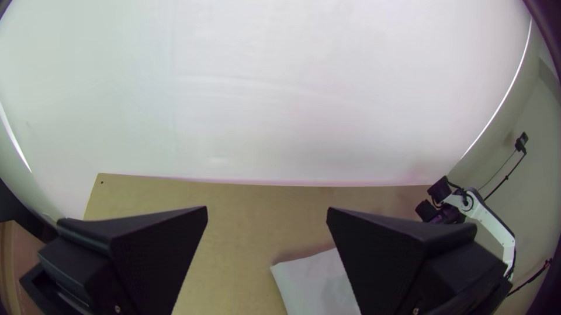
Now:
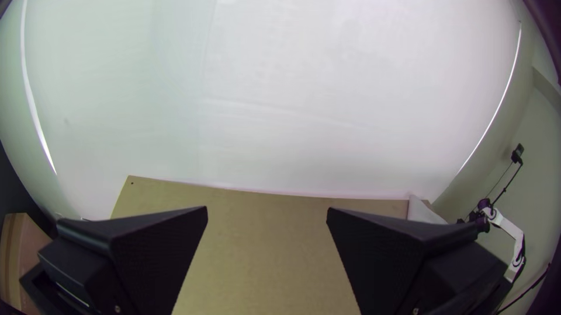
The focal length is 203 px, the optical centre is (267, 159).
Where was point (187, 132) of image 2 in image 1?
[153, 120]
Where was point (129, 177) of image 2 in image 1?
[99, 175]
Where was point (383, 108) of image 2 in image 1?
[394, 85]
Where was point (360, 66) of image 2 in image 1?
[370, 34]
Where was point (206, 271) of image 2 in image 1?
[188, 284]
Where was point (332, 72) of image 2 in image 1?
[335, 39]
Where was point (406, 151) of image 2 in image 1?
[413, 135]
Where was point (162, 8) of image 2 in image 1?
out of view
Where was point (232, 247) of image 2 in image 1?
[215, 253]
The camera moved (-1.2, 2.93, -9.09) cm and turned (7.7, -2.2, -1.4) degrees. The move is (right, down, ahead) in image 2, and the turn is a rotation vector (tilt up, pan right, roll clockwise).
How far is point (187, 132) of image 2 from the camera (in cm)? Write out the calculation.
In image 1: (153, 120)
Lens distortion: too large to triangulate
Depth ≈ 42.5 cm
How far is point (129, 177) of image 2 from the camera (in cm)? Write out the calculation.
In image 1: (99, 175)
Lens distortion: too large to triangulate
Depth ≈ 47.2 cm
